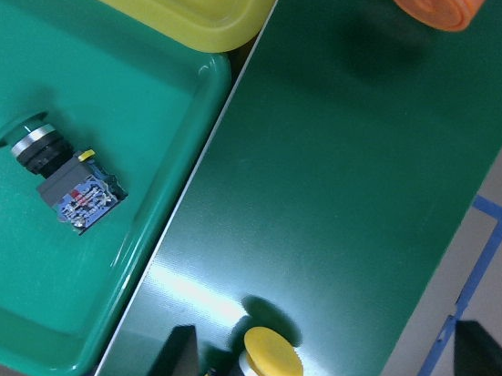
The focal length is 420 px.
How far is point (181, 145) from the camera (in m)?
0.271
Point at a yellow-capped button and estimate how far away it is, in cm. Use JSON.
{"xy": [276, 361], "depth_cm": 22.6}
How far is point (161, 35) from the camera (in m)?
0.269
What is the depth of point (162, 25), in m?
0.252
